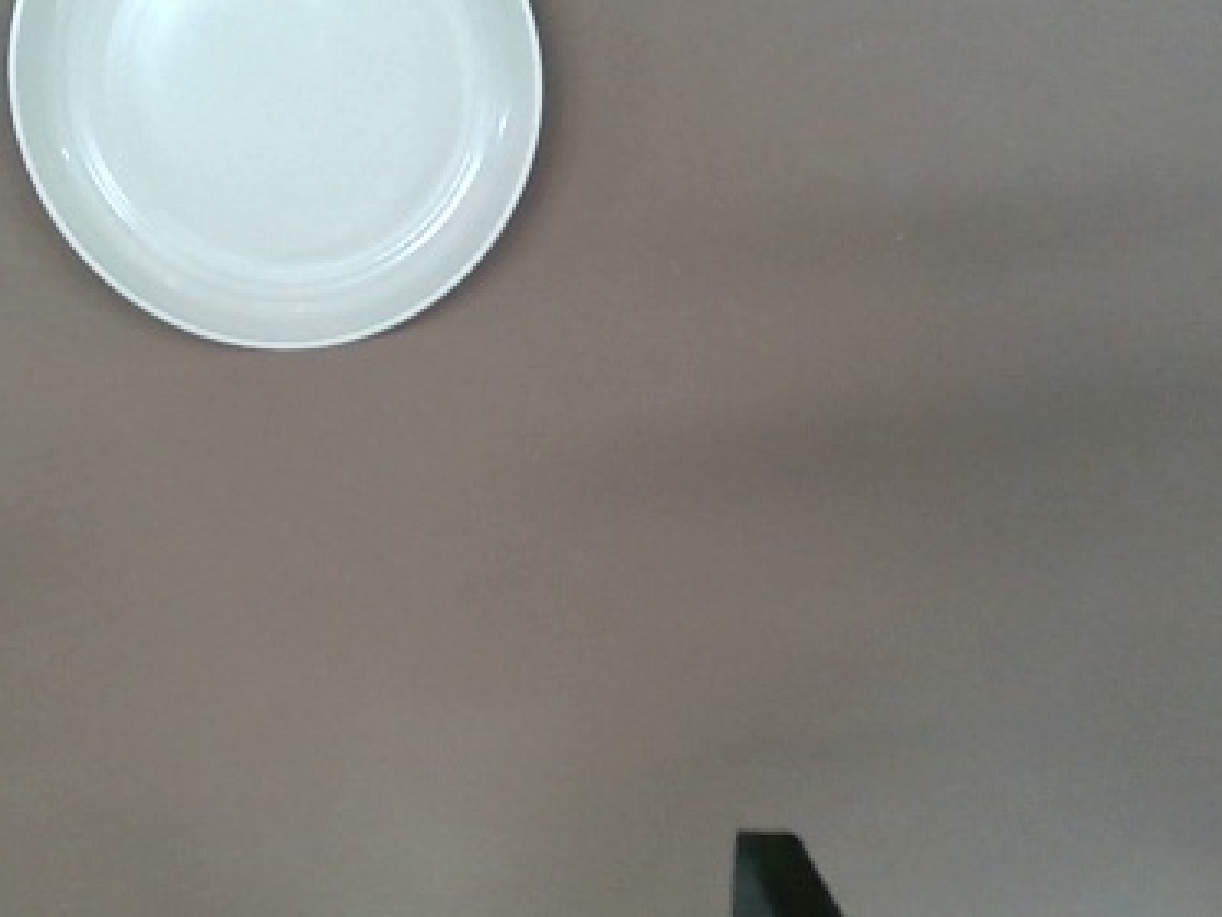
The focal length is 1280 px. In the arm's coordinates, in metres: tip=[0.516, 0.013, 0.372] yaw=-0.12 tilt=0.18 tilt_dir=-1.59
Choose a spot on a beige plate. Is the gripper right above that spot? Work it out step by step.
Beige plate: pixel (277, 83)
Where the gripper would land: (400, 280)
Gap right in the picture ≈ -0.045 m
Gap up in the picture ≈ 0.076 m
Picture right, in the arm's axes = (cos(yaw), sin(yaw)) = (cos(-0.12), sin(-0.12)) = (0.993, -0.120)
Picture up, in the arm's axes = (-sin(yaw), cos(yaw)) = (0.120, 0.993)
Move = gap right · picture right + gap up · picture up = -0.045 · (0.993, -0.120) + 0.076 · (0.120, 0.993) = (-0.036, 0.081) m
Target = tip + move = (0.516, 0.013) + (-0.036, 0.081) = (0.480, 0.094) m
Length of the move = √((-0.036)² + 0.081²) = 0.089 m
Lined up (within 0.02 m)? 0.089 ≥ 0.02, so no
